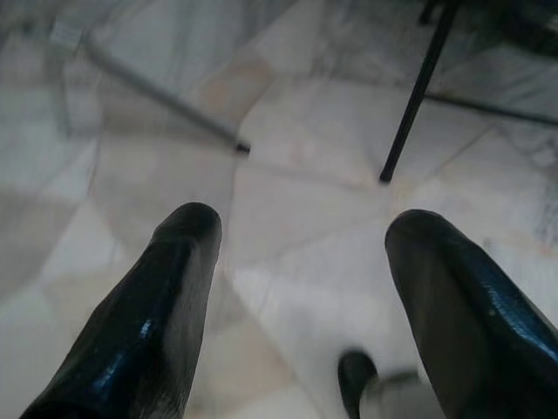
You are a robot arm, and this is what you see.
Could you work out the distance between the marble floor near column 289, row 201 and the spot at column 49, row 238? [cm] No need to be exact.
Approx. 51 cm.
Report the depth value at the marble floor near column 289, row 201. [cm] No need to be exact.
Approx. 69 cm.
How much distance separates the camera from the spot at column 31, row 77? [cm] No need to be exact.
Approx. 86 cm.
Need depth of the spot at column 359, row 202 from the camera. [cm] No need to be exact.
Approx. 67 cm.
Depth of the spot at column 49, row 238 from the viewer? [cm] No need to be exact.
Approx. 74 cm.
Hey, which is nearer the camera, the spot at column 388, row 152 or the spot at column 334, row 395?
The spot at column 334, row 395.
